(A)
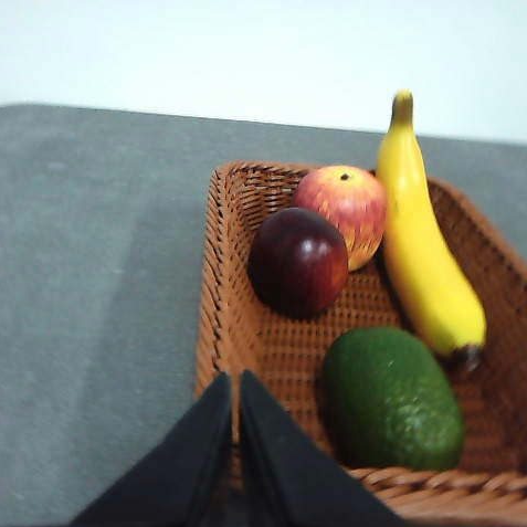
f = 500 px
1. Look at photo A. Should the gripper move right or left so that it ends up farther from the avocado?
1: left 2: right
1
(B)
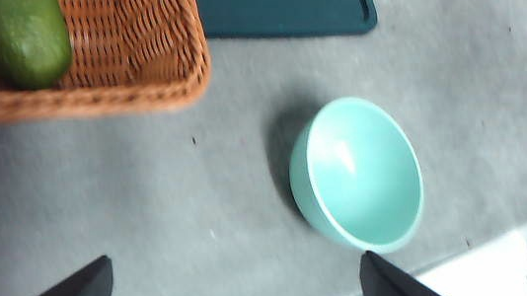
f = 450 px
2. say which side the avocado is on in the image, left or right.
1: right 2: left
2
